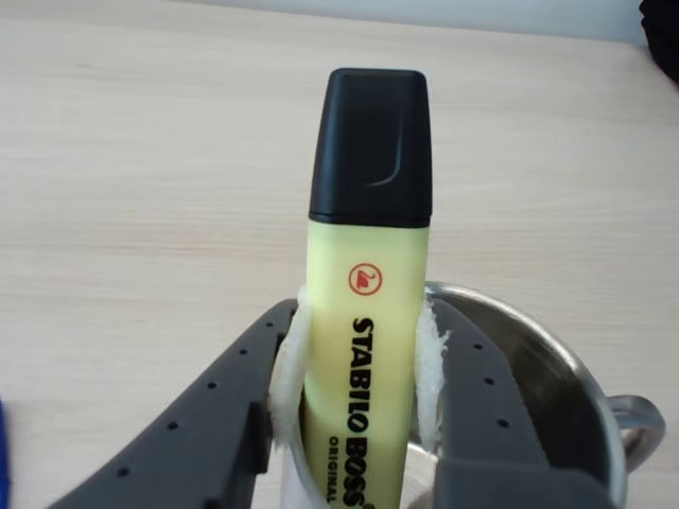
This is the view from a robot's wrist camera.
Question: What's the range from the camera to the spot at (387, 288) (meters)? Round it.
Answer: 0.10 m.

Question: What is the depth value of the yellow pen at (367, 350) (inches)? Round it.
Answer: 4 in.

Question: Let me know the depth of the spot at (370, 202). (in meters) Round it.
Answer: 0.10 m.

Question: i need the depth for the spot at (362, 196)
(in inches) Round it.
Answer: 4 in.

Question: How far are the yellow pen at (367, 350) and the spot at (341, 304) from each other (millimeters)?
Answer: 15 mm.

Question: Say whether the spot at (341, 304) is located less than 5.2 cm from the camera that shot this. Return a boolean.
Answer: False

